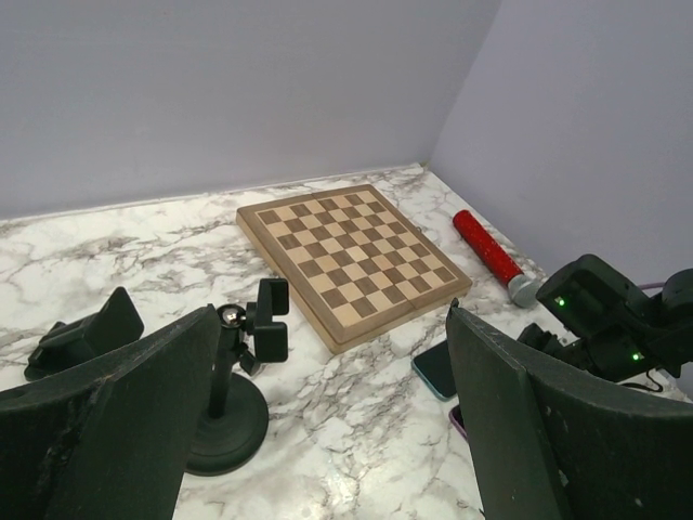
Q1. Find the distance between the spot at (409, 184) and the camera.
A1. The picture puts the spot at (409, 184) at a depth of 93.9 cm.

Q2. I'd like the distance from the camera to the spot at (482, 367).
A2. From the lens, the spot at (482, 367) is about 11.1 cm away.

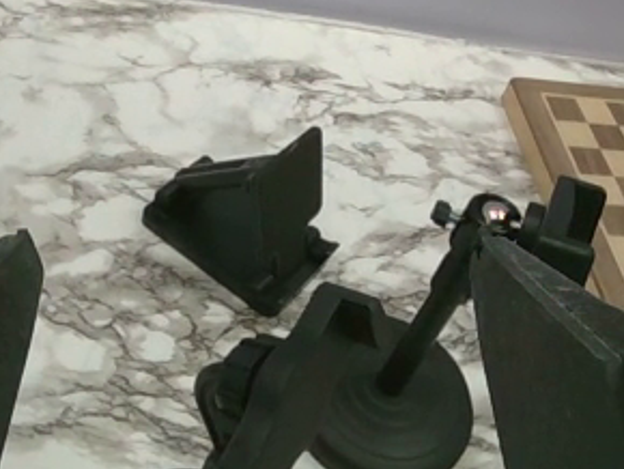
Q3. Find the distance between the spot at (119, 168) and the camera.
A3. The picture puts the spot at (119, 168) at a depth of 58.9 cm.

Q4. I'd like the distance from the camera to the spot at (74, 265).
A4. From the lens, the spot at (74, 265) is about 52.9 cm away.

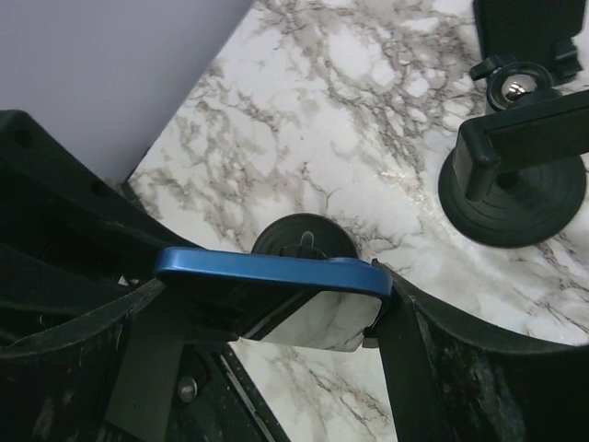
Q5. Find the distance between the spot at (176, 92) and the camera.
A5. The picture puts the spot at (176, 92) at a depth of 58.7 cm.

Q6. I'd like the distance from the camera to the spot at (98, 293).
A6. From the lens, the spot at (98, 293) is about 14.1 cm away.

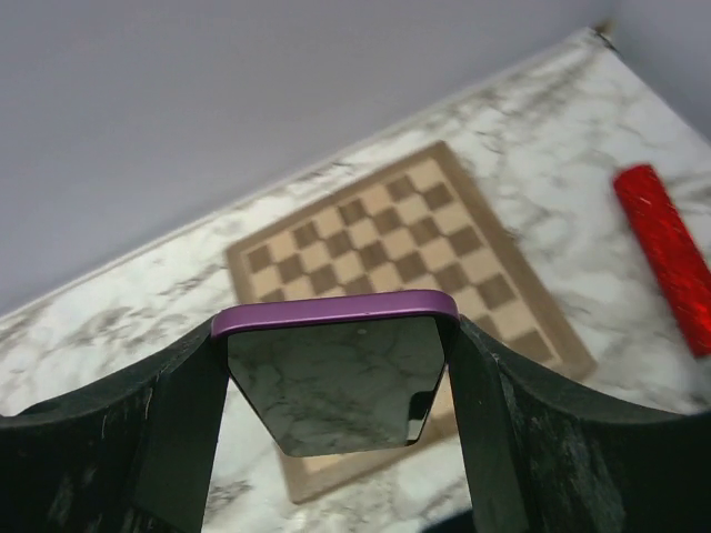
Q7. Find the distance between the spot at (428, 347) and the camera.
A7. The picture puts the spot at (428, 347) at a depth of 14.0 cm.

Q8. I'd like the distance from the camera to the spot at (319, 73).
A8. From the lens, the spot at (319, 73) is about 47.0 cm away.

